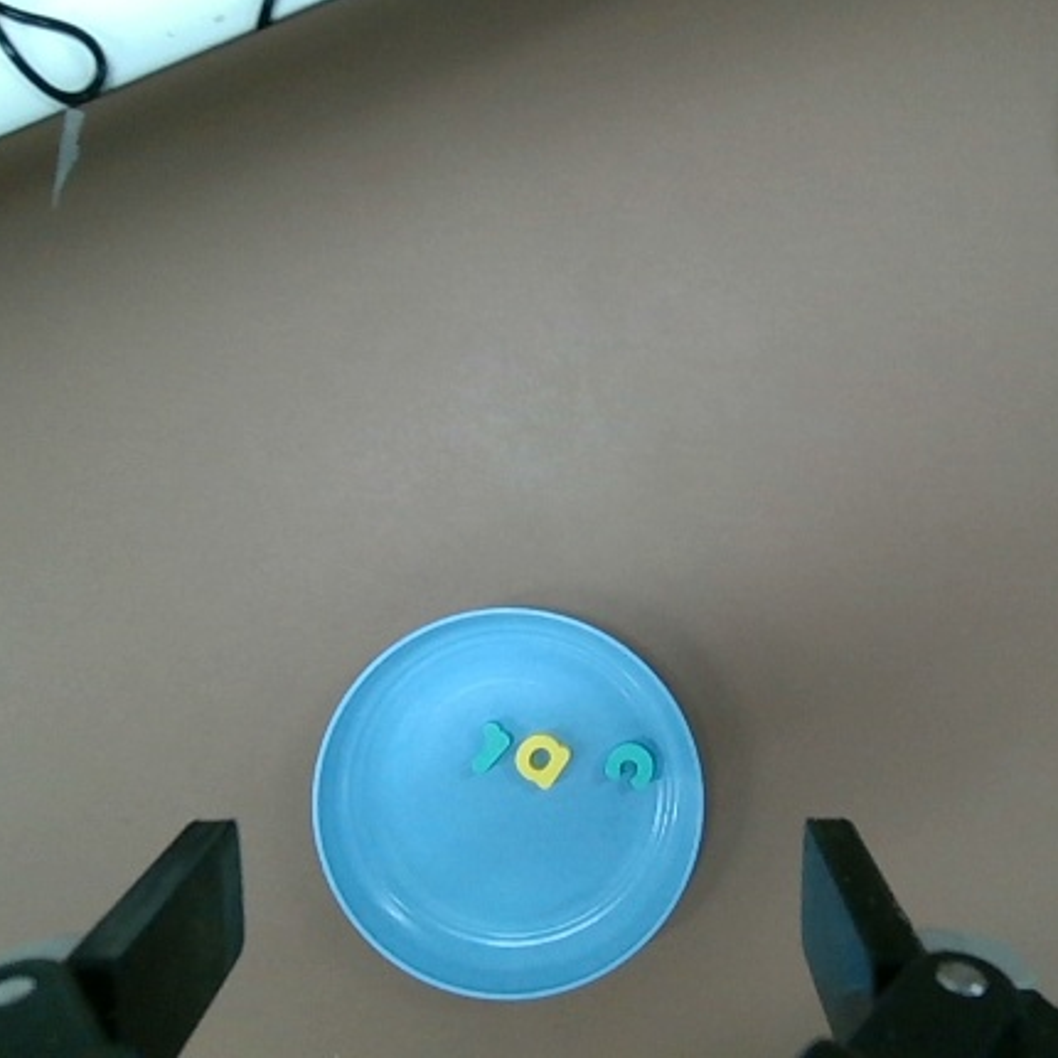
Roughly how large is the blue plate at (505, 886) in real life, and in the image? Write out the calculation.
Physical span ≈ 19.8 cm
Edge pixels: (508, 608), (508, 997)
Span in pixels = 997 - 608 = 389 px
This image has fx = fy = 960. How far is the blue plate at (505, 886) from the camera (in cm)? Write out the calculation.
Depth = focal length × physical span / span in pixels = 960 × 19.8 / 389 = 48.9 cm
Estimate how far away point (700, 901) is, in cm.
50.3
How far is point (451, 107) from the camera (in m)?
0.52
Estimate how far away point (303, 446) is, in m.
0.51
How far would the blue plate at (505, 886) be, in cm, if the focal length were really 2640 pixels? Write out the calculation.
Depth = focal length × physical span / span in pixels = 2640 × 19.8 / 389 = 134.4 cm
